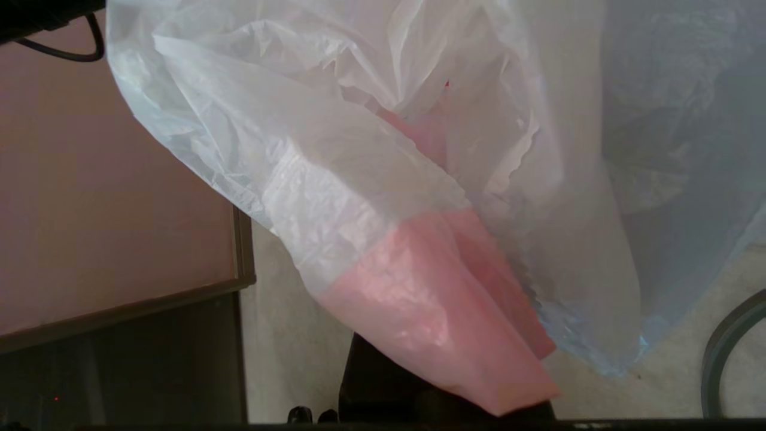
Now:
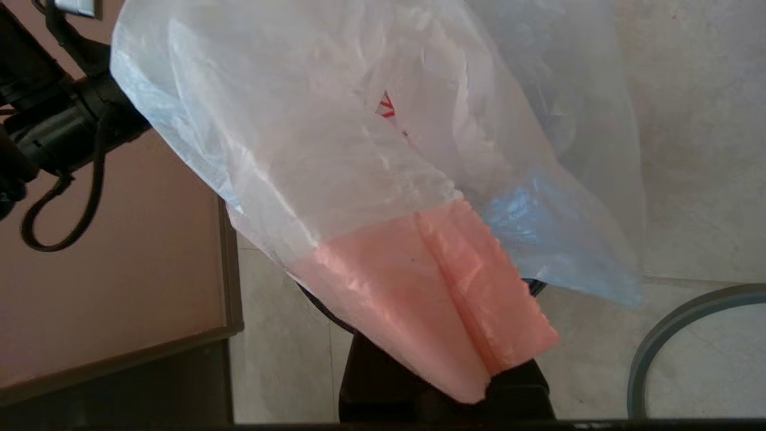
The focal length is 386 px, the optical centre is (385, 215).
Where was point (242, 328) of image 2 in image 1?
[253, 281]
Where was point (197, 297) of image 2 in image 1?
[207, 248]
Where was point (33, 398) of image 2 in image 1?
[40, 346]
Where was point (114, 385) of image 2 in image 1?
[122, 335]
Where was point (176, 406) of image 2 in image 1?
[186, 357]
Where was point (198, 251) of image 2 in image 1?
[207, 199]
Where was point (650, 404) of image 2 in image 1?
[726, 387]
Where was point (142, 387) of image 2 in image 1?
[152, 338]
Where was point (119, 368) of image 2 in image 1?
[127, 318]
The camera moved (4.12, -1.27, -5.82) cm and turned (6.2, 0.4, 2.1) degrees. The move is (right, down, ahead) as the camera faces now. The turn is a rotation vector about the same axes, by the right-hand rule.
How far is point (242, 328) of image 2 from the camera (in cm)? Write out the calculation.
Match in image 1: (253, 281)
Lens distortion: small
With the camera's turn undone = (253, 281) rotated by (-6.2, -0.4, -2.1) degrees = (250, 330)
Disparity in x = 250 − 242 = 8 px, too small to triangulate
Depth ≈ 86.5 cm
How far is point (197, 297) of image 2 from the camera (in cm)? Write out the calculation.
Match in image 1: (207, 248)
Lens distortion: small
With the camera's turn undone = (207, 248) rotated by (-6.2, -0.4, -2.1) degrees = (203, 298)
Disparity in x = 203 − 197 = 6 px, too small to triangulate
Depth ≈ 82.4 cm
